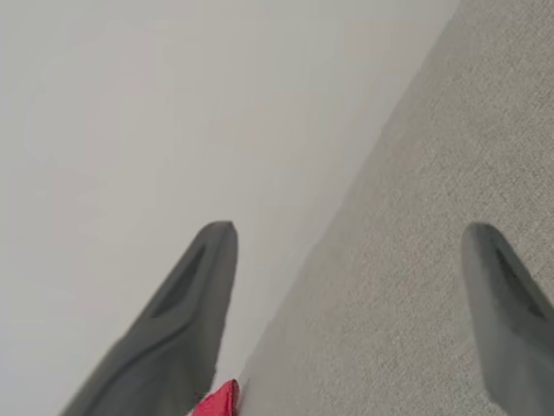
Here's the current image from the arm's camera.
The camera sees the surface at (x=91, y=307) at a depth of 0.866 metres.
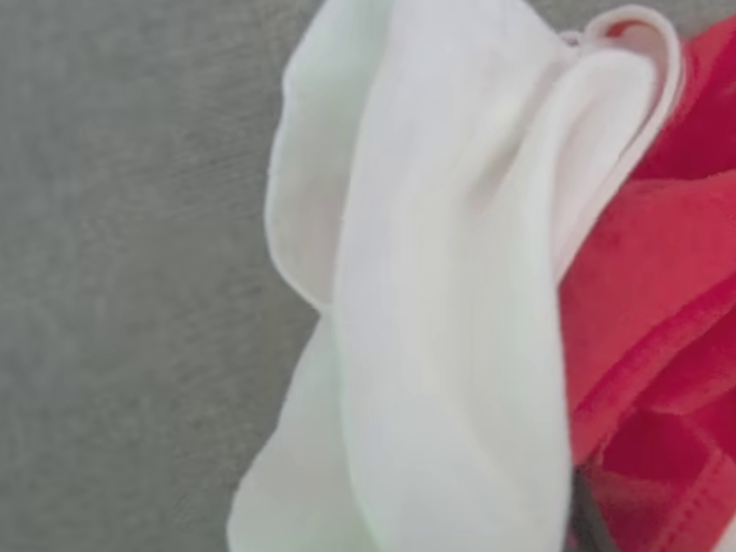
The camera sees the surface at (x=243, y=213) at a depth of 0.214 metres.
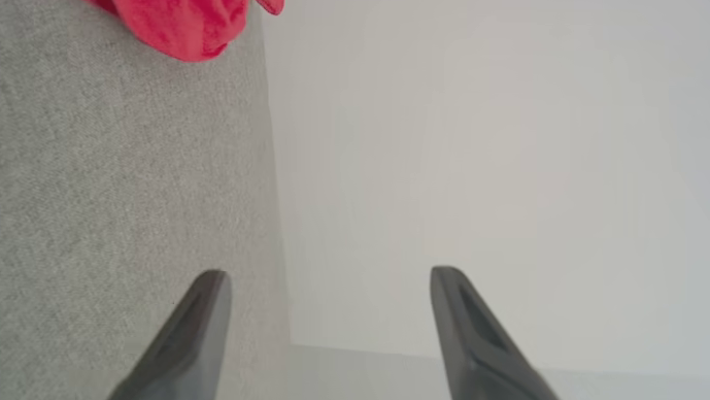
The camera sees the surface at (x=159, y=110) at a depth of 0.205 metres.
